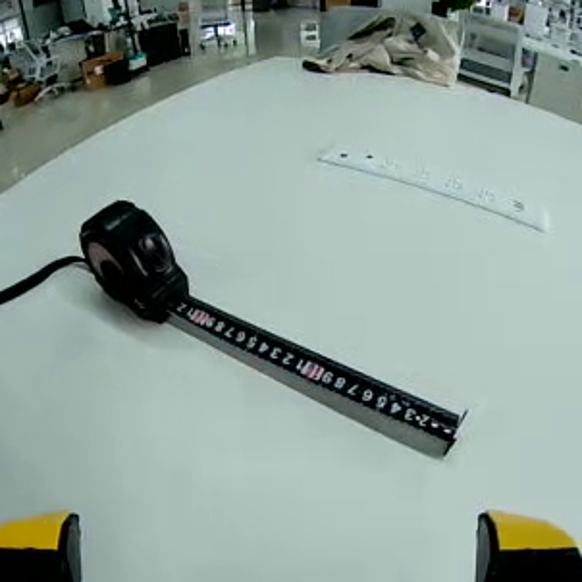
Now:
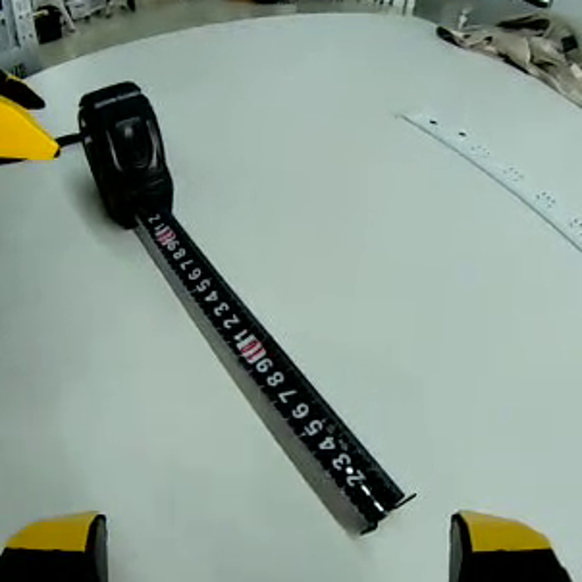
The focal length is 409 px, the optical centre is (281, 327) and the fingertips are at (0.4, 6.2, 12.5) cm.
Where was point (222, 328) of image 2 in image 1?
[284, 366]
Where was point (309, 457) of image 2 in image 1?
[390, 421]
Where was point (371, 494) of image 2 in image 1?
[439, 425]
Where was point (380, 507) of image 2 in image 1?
[449, 431]
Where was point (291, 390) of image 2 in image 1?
[354, 385]
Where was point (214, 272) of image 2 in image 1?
[256, 328]
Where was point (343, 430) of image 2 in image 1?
[401, 394]
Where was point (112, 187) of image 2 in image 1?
[137, 292]
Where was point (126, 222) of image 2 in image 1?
[158, 317]
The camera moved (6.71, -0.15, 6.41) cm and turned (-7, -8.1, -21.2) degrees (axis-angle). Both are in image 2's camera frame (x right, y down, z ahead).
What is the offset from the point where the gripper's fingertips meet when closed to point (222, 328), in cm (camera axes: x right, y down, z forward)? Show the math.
In image 1: (284, 366)
Lens distortion: small
With the camera's turn undone = (284, 366) rotated by (7, 8.1, 21.2) degrees = (336, 326)
Parallax in x = 336 - 222 = 114 px
Pixels from centre = 336 - 281 = 55 px
Depth = (focal length * move right - pixels from centre * move ahead) / parallax = (409 * 6.71 - 55 * 6.41) / 114 = (2744.39 - 352.55) / 114 = 2391.84 / 114 = 21.0 cm
Right of the camera = (x - centre x) * depth / focal length = (222 - 281) * 21.0 / 409 = -3.0 cm
Down from the camera = (y - centre y) * depth / focal length = (328 - 327) * 21.0 / 409 = 0.1 cm
From the fingertips = (right, down, depth) - fingertips = (-3.0, 0.1, 21.0) - (0.4, 6.2, 12.5) = (-3.4, -6.1, 8.5) cm
Between the fingers? no
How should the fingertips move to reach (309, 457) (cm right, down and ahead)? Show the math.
In image 1: (390, 421)
Lens distortion: small
With the camera's turn undone = (390, 421) rotated by (7, 8.1, 21.2) degrees = (416, 417)
Parallax in x = 416 - 309 = 107 px
Pixels from centre = 416 - 281 = 135 px
Depth = (focal length * move right - pixels from centre * move ahead) / parallax = (409 * 6.71 - 135 * 6.41) / 107 = (2744.39 - 865.35) / 107 = 1879.04 / 107 = 17.6 cm
Right of the camera ≈ 1.3 cm
Down from the camera ≈ 5.8 cm
From the fingertips = (right, down, depth) - fingertips = (1.3, 5.8, 17.6) - (0.4, 6.2, 12.5) = (0.9, -0.4, 5.1) cm
Between the fingers? no
